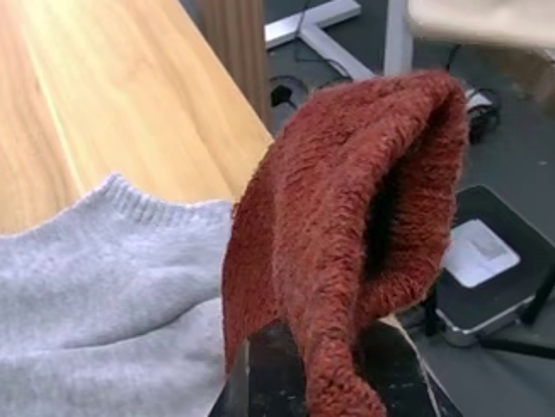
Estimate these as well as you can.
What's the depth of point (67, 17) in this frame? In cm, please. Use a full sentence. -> The depth of point (67, 17) is 47.4 cm.
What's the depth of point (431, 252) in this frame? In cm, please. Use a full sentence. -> The depth of point (431, 252) is 8.3 cm.
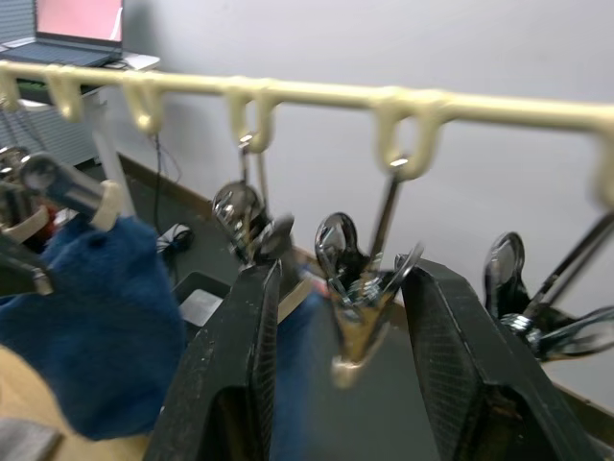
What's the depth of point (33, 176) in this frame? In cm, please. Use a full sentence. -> The depth of point (33, 176) is 15.4 cm.
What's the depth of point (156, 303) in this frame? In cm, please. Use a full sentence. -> The depth of point (156, 303) is 22.0 cm.
